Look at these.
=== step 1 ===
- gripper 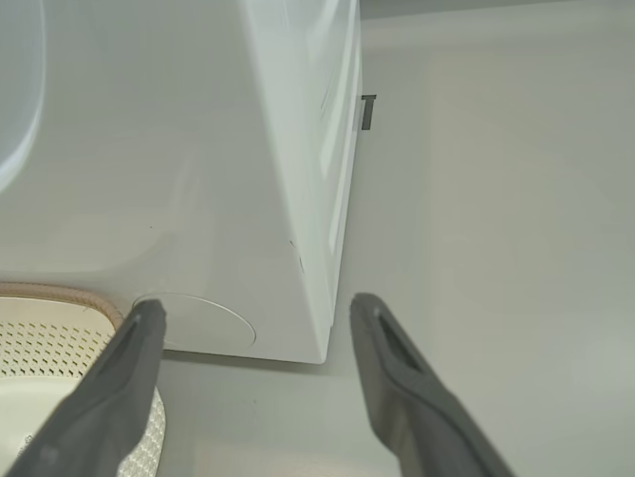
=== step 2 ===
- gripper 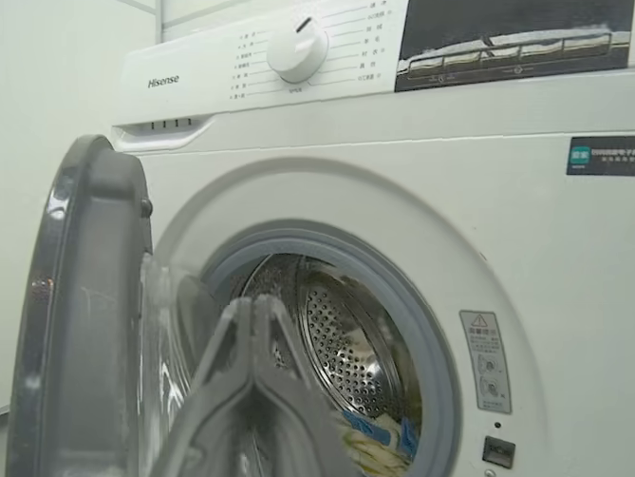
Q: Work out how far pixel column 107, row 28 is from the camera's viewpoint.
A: Somewhere near 1.290 metres.
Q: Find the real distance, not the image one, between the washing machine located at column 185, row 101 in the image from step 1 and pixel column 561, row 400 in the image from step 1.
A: 0.381 metres
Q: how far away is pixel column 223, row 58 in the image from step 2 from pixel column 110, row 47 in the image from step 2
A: About 1.096 metres, straight-line.
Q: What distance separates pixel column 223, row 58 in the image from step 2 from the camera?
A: Maybe 0.415 metres.
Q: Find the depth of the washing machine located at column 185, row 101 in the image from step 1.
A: Its depth is about 0.201 metres.
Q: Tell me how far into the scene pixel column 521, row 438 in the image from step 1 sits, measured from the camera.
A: About 0.390 metres from the camera.
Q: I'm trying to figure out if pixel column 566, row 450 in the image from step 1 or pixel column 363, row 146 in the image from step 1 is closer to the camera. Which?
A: Pixel column 566, row 450 in the image from step 1 sits closer.
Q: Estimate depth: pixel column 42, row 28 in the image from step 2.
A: 1.126 metres or so.
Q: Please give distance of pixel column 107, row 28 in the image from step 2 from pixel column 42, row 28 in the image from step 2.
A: approx 0.203 metres
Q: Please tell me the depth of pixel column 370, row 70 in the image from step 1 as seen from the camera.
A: Its depth is about 0.745 metres.
